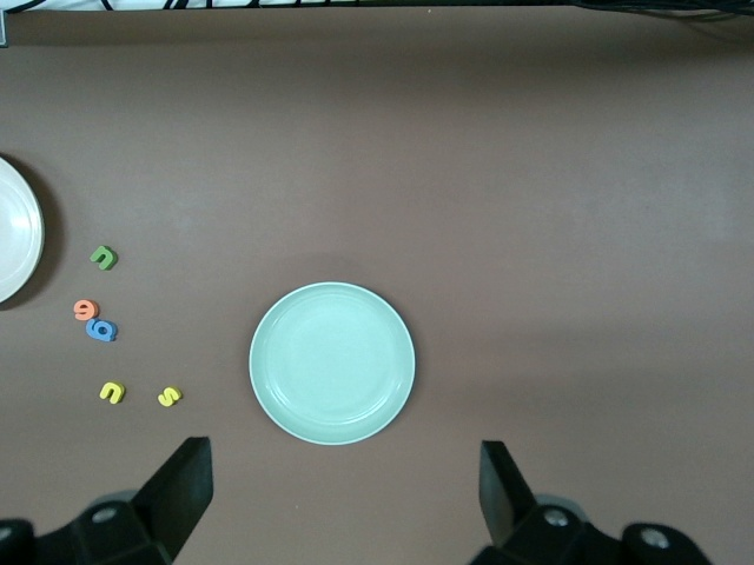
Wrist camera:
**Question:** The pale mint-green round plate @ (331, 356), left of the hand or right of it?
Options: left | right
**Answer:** left

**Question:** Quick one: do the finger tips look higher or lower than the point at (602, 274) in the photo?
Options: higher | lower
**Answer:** lower

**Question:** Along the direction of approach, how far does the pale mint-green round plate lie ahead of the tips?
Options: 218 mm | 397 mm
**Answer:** 397 mm

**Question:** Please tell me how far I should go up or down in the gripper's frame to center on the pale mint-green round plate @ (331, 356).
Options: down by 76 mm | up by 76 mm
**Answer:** down by 76 mm

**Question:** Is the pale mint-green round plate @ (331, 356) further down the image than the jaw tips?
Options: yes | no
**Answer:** no

